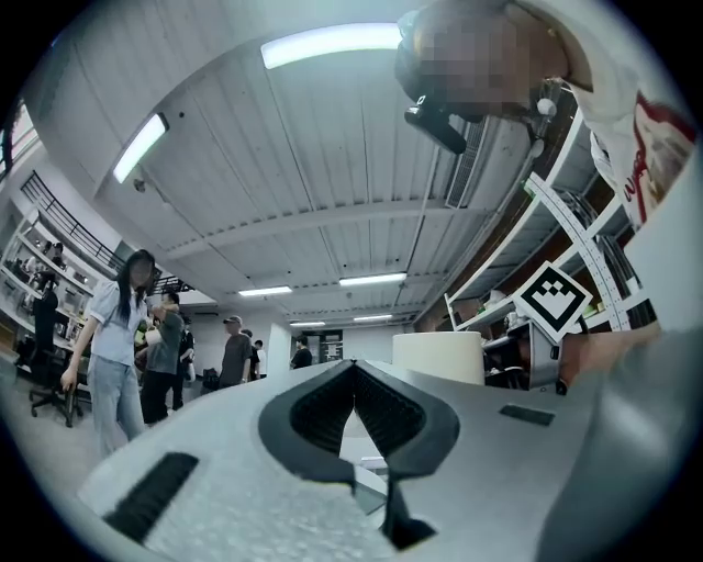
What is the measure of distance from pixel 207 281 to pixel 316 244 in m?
3.299

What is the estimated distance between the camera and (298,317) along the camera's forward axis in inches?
221.81

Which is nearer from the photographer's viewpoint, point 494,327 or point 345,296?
point 494,327

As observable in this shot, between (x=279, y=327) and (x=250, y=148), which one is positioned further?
(x=279, y=327)

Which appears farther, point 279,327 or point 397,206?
point 279,327

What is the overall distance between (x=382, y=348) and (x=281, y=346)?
355.6 centimetres

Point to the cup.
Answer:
(436, 358)

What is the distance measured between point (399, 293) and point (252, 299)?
435.1cm

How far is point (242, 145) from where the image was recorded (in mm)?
1268

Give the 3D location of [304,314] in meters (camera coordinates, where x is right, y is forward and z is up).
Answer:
(-1.653, 5.666, -1.223)

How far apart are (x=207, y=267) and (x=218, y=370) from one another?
3.649m

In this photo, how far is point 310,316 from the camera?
5.620m

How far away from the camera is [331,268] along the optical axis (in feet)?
11.232

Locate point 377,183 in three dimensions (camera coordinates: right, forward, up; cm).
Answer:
(31.5, 185.7, 118.3)

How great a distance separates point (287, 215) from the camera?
2183 mm

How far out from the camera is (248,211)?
2.032 metres

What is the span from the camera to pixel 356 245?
112.30 inches

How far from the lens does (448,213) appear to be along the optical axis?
1952 millimetres
